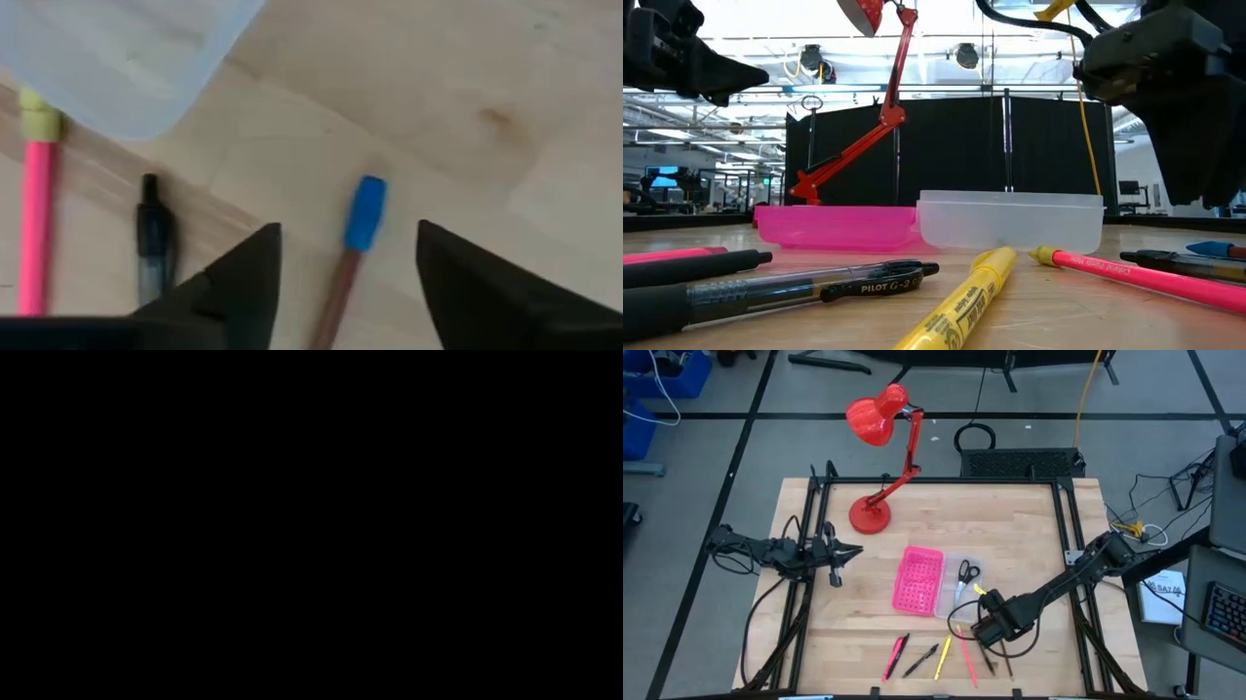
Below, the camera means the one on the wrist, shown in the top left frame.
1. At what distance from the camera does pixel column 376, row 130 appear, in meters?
0.134 meters.
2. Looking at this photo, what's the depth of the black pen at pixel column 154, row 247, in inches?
5.5 inches.
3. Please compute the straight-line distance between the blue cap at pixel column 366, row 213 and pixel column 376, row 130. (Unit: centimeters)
2.9 centimeters.
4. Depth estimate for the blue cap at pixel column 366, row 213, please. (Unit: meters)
0.136 meters.
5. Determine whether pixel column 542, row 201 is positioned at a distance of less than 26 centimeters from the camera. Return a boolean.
True
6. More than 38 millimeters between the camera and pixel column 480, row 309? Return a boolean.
True
